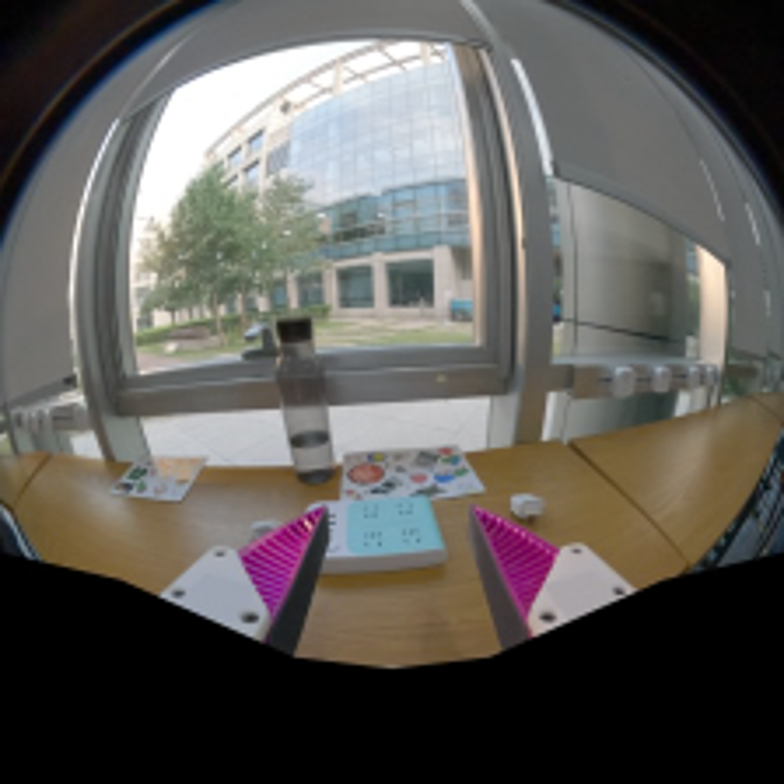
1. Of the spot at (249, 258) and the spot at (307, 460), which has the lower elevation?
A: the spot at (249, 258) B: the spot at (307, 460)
B
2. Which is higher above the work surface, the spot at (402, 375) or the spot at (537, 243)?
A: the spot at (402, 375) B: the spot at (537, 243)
B
